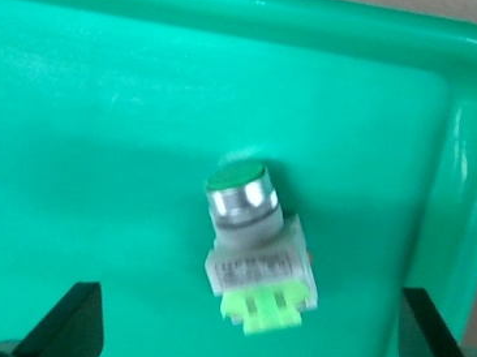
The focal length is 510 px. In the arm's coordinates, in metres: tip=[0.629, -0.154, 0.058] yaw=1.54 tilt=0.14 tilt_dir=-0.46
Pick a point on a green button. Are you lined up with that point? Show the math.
Green button: at (253, 249)
Where the gripper would land: (260, 269)
Error right in the picture ≈ -0.003 m
Error up in the picture ≈ 0.007 m
Picture right, in the arm's axes = (cos(yaw), sin(yaw)) = (cos(1.54), sin(1.54)) = (0.031, 1.000)
Picture up, in the arm's axes = (-sin(yaw), cos(yaw)) = (-1.000, 0.031)
Move = error right * picture right + error up * picture up = -0.003 * (0.031, 1.000) + 0.007 * (-1.000, 0.031) = (-0.007, -0.003) m
New position = tip + move = (0.629, -0.154) + (-0.007, -0.003) = (0.622, -0.157) m
Length of the move = sqrt((-0.007)^2 + (-0.003)^2) = 0.008 m
Lined up (within 0.02 m)? 0.008 < 0.02, so yes
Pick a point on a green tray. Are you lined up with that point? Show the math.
Green tray: at (56, 95)
Where the gripper would land: (260, 269)
Error right in the picture ≈ -0.088 m
Error up in the picture ≈ 0.064 m
Picture right, in the arm's axes = (cos(yaw), sin(yaw)) = (cos(1.54), sin(1.54)) = (0.031, 1.000)
Picture up, in the arm's axes = (-sin(yaw), cos(yaw)) = (-1.000, 0.031)
Move = error right * picture right + error up * picture up = -0.088 * (0.031, 1.000) + 0.064 * (-1.000, 0.031) = (-0.067, -0.086) m
New position = tip + move = (0.629, -0.154) + (-0.067, -0.086) = (0.562, -0.240) m
Length of the move = sqrt((-0.067)^2 + (-0.086)^2) = 0.109 m
Lined up (within 0.02 m)? 0.109 >= 0.02, so no
